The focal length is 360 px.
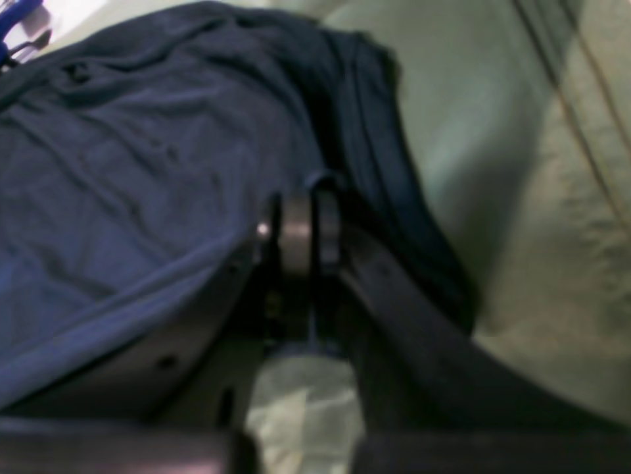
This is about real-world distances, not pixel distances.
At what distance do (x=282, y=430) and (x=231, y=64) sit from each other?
24.3 cm

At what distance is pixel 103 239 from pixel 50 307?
0.07 metres

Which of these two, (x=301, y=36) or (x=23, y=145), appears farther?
(x=23, y=145)

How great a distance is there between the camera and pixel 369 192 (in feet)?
0.60

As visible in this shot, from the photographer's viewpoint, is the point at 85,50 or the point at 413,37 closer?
the point at 413,37

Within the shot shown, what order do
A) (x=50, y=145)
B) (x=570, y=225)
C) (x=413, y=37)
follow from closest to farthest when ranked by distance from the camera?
(x=570, y=225) < (x=413, y=37) < (x=50, y=145)

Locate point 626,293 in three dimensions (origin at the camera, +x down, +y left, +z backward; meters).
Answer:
(0.020, -0.110, -0.129)

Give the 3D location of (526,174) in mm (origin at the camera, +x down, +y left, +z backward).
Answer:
(-27, -90, -156)

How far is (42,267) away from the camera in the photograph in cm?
29.0

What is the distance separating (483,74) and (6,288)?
39.6cm

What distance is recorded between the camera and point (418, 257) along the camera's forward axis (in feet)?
0.53

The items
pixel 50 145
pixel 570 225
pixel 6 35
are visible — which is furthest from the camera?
pixel 6 35

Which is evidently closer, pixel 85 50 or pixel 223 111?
pixel 223 111

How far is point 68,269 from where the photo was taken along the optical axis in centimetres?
27.4

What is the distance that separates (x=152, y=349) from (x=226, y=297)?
0.70 inches

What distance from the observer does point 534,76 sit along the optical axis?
16.9 centimetres

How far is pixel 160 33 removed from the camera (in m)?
0.32

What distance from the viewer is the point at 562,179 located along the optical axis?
0.15 m

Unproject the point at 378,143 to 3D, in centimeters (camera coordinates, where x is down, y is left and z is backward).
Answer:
(-4.9, -3.3, -19.1)

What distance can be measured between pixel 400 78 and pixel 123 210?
213 mm

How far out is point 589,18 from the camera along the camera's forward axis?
167mm

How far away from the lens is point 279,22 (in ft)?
0.82

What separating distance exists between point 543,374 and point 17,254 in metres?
0.40
